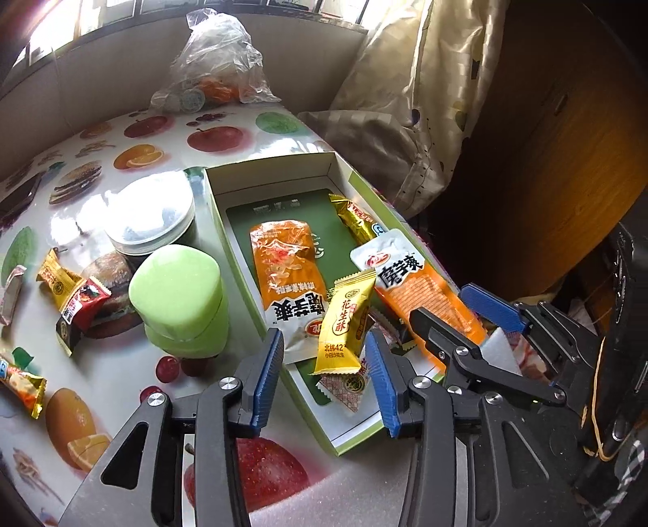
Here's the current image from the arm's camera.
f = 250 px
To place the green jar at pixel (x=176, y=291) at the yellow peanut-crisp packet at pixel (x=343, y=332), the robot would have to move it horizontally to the right in the image.
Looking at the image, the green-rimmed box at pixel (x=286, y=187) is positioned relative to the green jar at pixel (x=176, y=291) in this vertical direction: up.
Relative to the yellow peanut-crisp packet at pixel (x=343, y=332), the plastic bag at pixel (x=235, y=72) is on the left in the image.
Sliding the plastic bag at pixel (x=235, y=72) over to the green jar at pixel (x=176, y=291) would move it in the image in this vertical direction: down.
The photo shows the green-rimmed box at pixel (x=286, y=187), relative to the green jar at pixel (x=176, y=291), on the right.
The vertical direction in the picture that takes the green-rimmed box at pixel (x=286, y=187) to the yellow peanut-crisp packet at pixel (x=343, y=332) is down.
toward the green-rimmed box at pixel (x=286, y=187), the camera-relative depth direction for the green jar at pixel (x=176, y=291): farther
